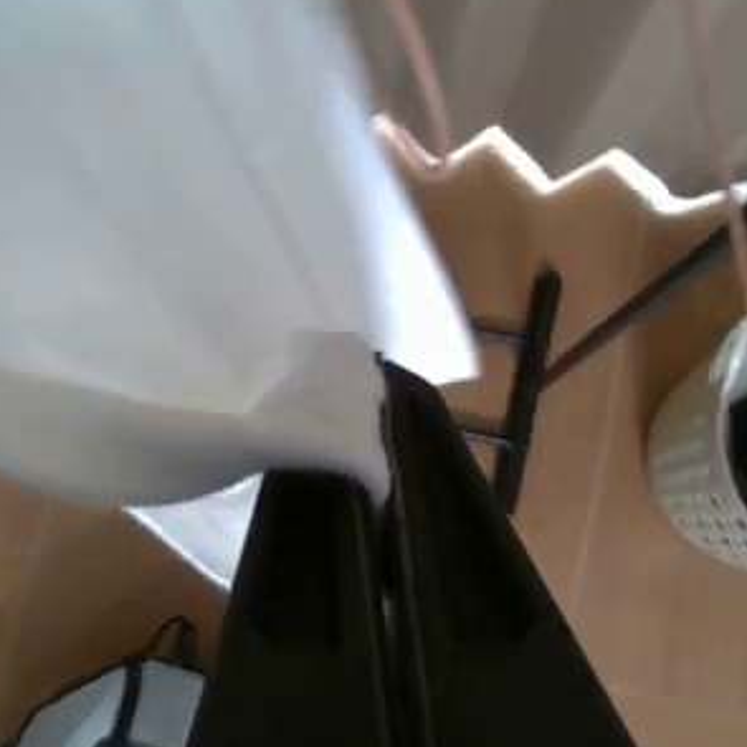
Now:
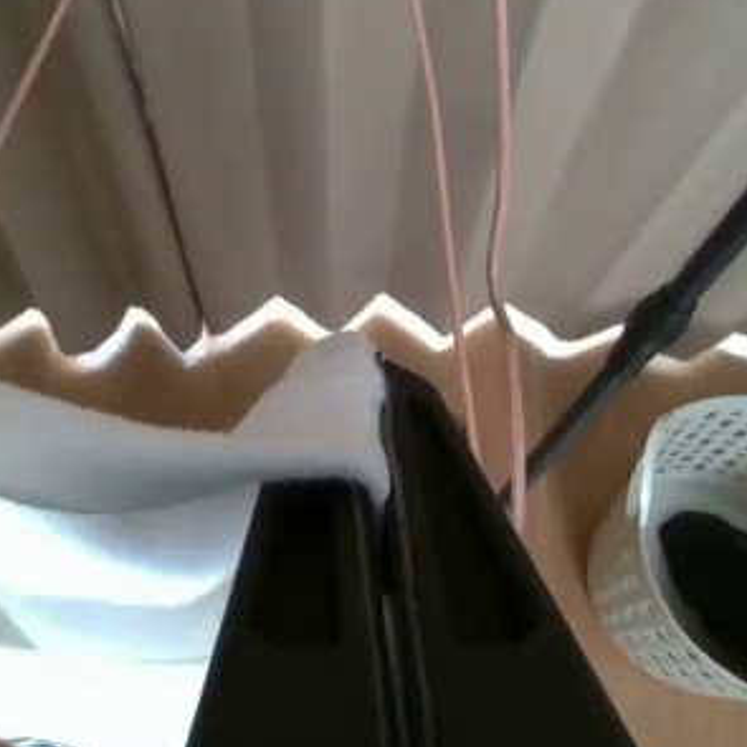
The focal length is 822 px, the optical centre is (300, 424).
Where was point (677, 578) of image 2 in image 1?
[738, 457]
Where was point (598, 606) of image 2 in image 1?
[654, 468]
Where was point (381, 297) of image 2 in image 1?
[493, 130]
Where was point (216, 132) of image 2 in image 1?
out of view
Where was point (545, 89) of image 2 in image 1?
out of view
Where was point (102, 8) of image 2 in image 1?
out of view
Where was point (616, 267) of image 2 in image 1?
out of view
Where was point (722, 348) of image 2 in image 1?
out of view
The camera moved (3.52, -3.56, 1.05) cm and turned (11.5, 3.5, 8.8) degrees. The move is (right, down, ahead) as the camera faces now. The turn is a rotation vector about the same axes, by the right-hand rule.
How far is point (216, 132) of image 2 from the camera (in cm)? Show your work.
Same point in image 1: out of view, so can't triangulate
Depth ≈ 96.1 cm
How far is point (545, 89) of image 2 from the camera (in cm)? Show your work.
Same point in image 1: out of view, so can't triangulate
Depth ≈ 84.7 cm
